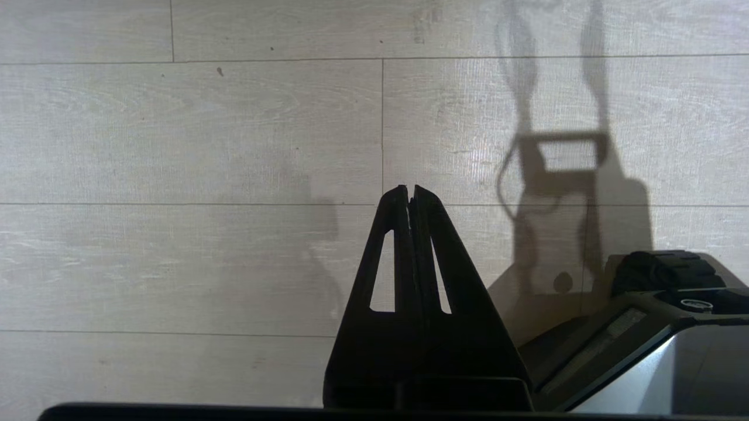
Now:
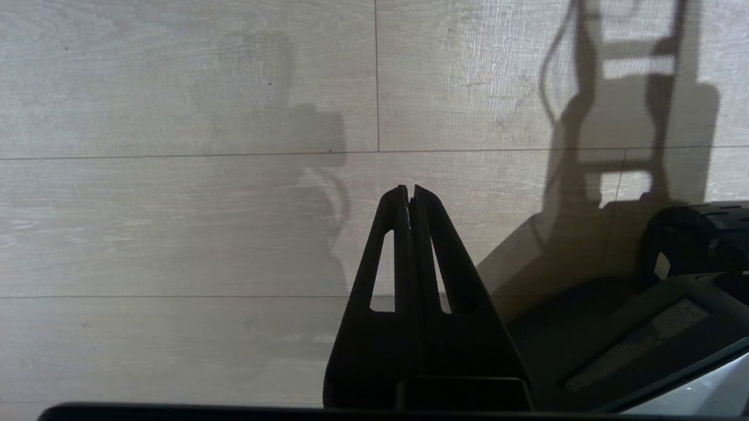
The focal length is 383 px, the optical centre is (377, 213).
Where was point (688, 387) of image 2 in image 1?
[635, 371]
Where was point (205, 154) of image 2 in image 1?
[238, 203]
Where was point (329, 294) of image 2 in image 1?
[333, 334]
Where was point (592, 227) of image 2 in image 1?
[568, 274]
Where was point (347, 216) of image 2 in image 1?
[354, 260]
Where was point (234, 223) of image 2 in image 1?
[255, 264]
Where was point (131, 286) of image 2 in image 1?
[154, 322]
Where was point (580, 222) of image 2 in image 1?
[556, 269]
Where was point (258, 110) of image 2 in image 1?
[286, 168]
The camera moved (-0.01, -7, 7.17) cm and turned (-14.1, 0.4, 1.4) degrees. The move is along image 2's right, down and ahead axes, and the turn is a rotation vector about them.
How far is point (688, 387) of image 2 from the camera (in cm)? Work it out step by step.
Match in image 1: (635, 371)
Lens distortion: small
Corrected for the turn = (635, 371) rotated by (14.1, -0.4, -1.4) degrees = (617, 263)
Parallax in y = 263 - 387 = -124 px
Pixels from centre = 263 - 213 = 50 px
Depth = (focal length * move down - pixels from centre * move ahead) / parallax = (383 * (-7) - 50 * 7.17) / (-124) = (-2681 - 358.5) / (-124) = -3039.5 / (-124) = 24.5 cm
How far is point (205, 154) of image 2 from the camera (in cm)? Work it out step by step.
Match in image 1: (238, 203)
Lens distortion: small
Corrected for the turn = (238, 203) rotated by (14.1, -0.4, -1.4) degrees = (228, 110)
Parallax in y = 110 - 154 = -44 px
Pixels from centre = 110 - 213 = -103 px
Depth = (focal length * move down - pixels from centre * move ahead) / parallax = (383 * (-7) - (-103) * 7.17) / (-44) = (-2681 - (-738.51)) / (-44) = -1942.49 / (-44) = 44.1 cm
